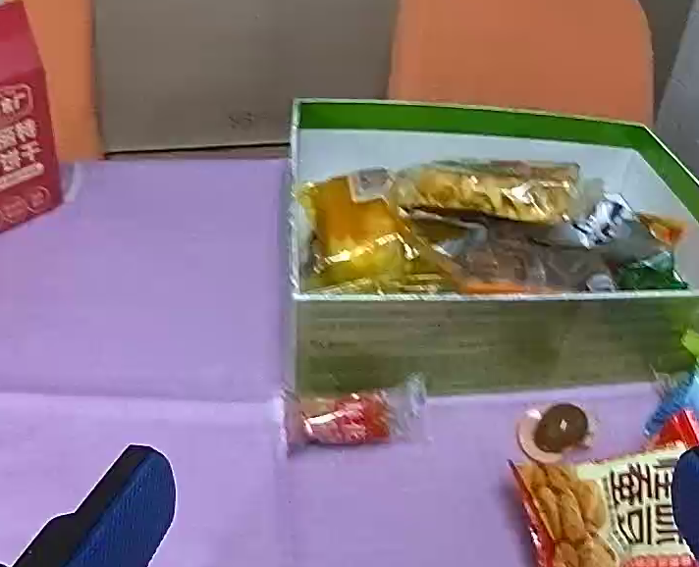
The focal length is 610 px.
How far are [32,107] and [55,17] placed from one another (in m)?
0.464

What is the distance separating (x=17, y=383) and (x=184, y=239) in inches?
5.84

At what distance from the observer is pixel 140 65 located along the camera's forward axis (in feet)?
2.406

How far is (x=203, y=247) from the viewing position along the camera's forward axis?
1.260 ft

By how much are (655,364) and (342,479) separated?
184mm

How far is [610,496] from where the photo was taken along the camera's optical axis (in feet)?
0.722

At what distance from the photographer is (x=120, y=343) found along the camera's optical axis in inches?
12.47

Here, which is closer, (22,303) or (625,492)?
(625,492)

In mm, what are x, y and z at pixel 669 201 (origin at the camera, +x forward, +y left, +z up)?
(402, -236, 61)

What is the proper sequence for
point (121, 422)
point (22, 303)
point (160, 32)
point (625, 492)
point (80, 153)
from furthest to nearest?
point (80, 153) > point (160, 32) > point (22, 303) > point (121, 422) > point (625, 492)

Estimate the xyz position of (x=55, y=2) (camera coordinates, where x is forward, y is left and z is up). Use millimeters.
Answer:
(694, 413, 376)

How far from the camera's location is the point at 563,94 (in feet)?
2.306

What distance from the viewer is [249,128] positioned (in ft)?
2.650

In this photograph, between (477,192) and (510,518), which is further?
(477,192)

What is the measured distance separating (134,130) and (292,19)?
262 mm

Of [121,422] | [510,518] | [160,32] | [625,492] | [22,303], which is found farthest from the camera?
[160,32]

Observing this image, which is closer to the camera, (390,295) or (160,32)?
(390,295)

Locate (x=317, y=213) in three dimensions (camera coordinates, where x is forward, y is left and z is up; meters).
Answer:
(0.308, 0.017, 0.036)

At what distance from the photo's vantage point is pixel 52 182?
398 millimetres

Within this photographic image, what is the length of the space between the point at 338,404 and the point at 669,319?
17.4 cm

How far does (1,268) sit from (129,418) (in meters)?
0.164

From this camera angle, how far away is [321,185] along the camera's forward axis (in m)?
0.328

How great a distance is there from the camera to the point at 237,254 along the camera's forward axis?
38.2cm
